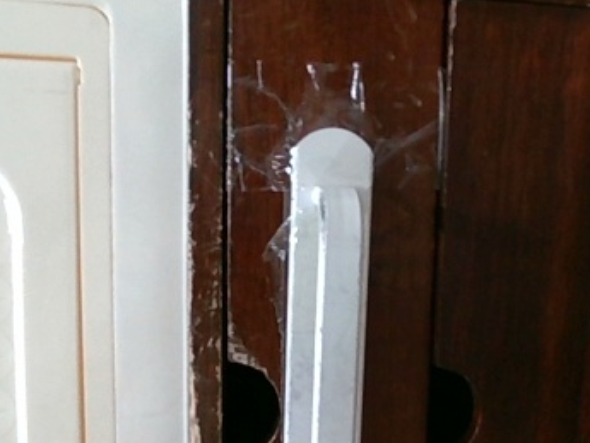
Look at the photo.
[INFO] 3D distance between the point at (407, 382) and the point at (84, 342): 12.7 cm
[INFO] 3D distance between the point at (537, 283) and the point at (211, 250): 12.9 cm
[INFO] 3D distance between the point at (452, 348) and the point at (539, 377): 4.0 cm
[INFO] depth to the point at (537, 283): 25.7 cm
[INFO] the point at (407, 382) observed depth: 25.9 cm
[INFO] lens-to-point at (84, 342) distance: 26.0 cm
[INFO] the point at (211, 250) z distance from camera: 25.1 cm
